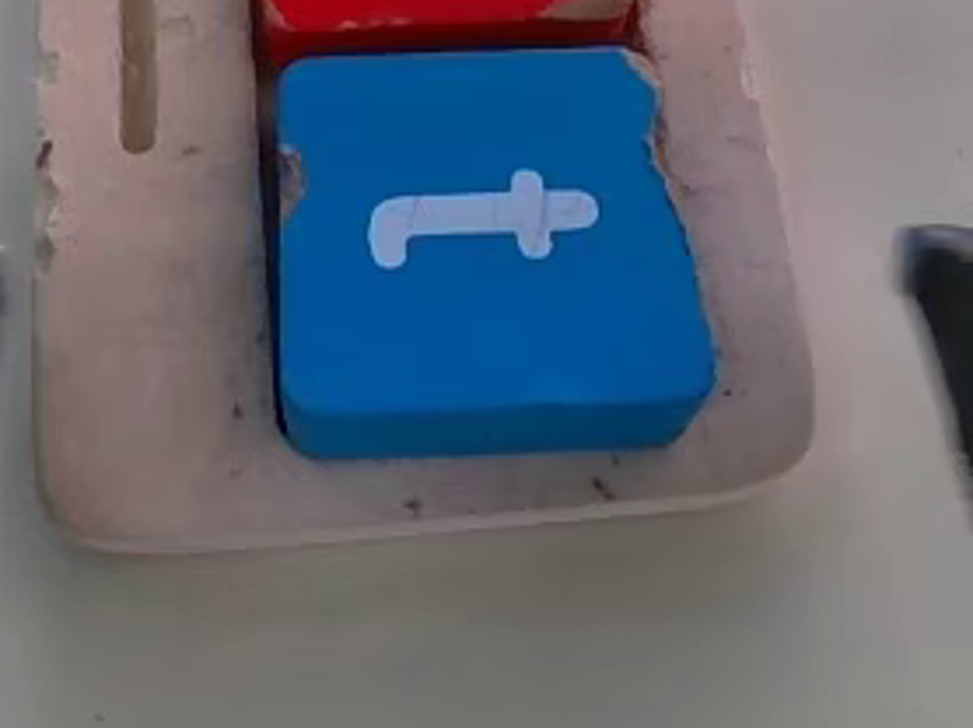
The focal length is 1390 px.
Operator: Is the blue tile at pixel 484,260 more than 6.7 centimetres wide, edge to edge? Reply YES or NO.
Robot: NO.
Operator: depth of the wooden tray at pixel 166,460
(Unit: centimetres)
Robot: That's 10.4 centimetres.
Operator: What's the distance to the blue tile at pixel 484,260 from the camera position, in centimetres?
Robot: Close to 10.1 centimetres.
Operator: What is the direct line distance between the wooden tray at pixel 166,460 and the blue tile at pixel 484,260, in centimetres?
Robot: I get 2.8 centimetres.
